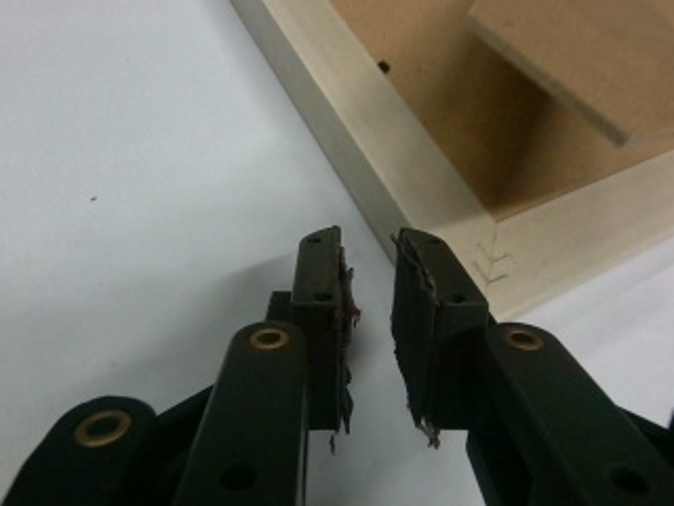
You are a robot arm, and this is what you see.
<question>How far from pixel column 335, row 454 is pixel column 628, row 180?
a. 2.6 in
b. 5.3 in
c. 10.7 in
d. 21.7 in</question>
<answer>b. 5.3 in</answer>
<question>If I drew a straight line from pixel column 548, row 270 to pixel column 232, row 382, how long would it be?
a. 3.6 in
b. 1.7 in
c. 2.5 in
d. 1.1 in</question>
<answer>a. 3.6 in</answer>
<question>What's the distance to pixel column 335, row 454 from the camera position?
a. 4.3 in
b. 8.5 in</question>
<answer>a. 4.3 in</answer>
